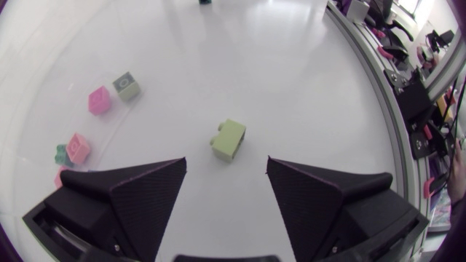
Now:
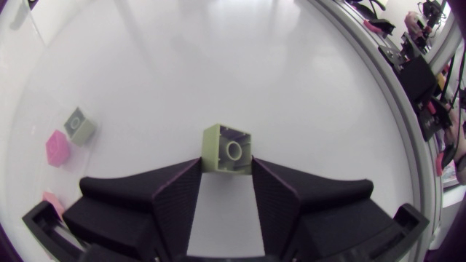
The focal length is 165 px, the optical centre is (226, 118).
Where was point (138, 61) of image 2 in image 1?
[185, 47]
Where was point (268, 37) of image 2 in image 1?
[293, 48]
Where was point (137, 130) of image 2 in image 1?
[176, 98]
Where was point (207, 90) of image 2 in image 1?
[237, 80]
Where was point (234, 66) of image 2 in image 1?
[261, 66]
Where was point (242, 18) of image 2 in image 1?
[275, 29]
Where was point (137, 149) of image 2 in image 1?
[174, 112]
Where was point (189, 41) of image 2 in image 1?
[229, 40]
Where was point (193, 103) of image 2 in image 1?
[225, 87]
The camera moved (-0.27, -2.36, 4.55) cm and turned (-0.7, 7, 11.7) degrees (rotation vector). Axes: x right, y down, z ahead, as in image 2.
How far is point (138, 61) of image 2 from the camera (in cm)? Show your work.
Same point in image 1: (185, 47)
Lens distortion: too large to triangulate
Depth: about 18.7 cm
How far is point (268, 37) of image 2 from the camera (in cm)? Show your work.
Same point in image 1: (293, 48)
Lens distortion: too large to triangulate
Depth: about 20.3 cm
